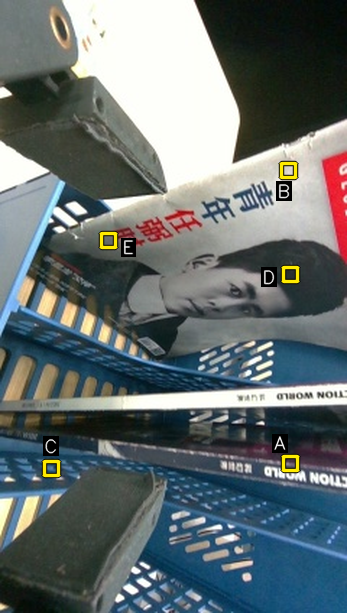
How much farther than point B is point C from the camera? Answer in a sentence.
It's 2.5in farther away.
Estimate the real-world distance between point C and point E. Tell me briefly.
Straight line: 6.0in.
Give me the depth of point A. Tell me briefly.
Roughly 4.2in.
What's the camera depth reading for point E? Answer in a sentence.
That's 7.7in.
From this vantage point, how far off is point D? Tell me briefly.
8.3in from the camera.
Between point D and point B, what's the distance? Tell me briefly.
Just about 3.4in.
